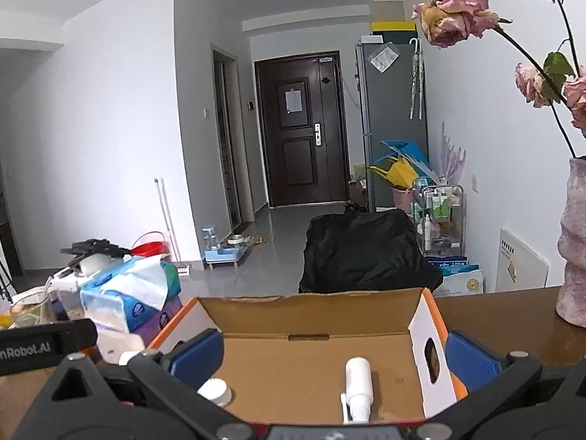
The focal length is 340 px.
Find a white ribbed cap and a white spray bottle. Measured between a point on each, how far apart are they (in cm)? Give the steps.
White ribbed cap: at (216, 392), depth ≈ 35.0 cm
White spray bottle: at (358, 387), depth ≈ 33.9 cm
Difference across the image ≈ 16.2 cm
Depth difference = 35.0 − 33.9 = 1.1 cm
Straight-line distance = √(difference across the image² + depth difference²) = √(16.2² + 1.1²) = 16.2 cm
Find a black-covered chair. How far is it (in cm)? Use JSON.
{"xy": [362, 251], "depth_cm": 152.0}
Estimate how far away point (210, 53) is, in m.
2.876
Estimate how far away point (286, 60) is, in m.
4.126
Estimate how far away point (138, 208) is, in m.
2.616
